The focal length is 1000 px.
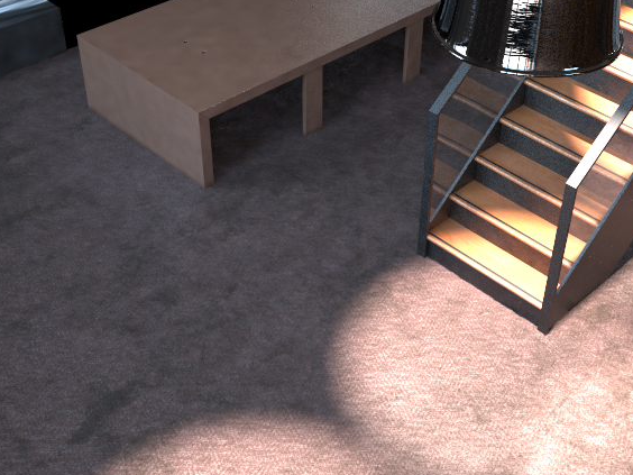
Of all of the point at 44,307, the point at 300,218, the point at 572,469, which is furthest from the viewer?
the point at 300,218

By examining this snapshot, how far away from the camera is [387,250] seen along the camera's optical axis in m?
7.53

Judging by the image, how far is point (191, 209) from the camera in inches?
312

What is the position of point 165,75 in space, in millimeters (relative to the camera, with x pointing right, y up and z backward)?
(-1210, 1301, -8065)

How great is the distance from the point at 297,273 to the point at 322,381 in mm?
1066

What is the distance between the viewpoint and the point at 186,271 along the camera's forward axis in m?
7.36

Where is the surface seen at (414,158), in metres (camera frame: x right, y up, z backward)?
(0.84, 0.67, -8.45)

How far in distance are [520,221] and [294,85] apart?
309cm

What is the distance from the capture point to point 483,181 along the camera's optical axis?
24.4ft

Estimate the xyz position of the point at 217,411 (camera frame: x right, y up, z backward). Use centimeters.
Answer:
(-62, -109, -635)

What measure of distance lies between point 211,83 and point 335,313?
223 cm

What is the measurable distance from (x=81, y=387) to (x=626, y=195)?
152 inches

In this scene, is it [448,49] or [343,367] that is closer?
[448,49]

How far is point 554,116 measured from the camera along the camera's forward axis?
730 centimetres

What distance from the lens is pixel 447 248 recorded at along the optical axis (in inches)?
285

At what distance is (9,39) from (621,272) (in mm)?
5847

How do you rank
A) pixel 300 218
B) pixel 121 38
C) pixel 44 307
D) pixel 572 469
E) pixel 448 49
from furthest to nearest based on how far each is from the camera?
1. pixel 121 38
2. pixel 300 218
3. pixel 44 307
4. pixel 572 469
5. pixel 448 49

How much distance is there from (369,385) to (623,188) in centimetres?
219

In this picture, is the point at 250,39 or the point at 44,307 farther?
the point at 250,39

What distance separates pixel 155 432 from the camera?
6.22m

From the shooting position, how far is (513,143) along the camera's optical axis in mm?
7375

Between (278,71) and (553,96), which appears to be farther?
(278,71)

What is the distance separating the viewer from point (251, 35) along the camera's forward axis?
8596 mm
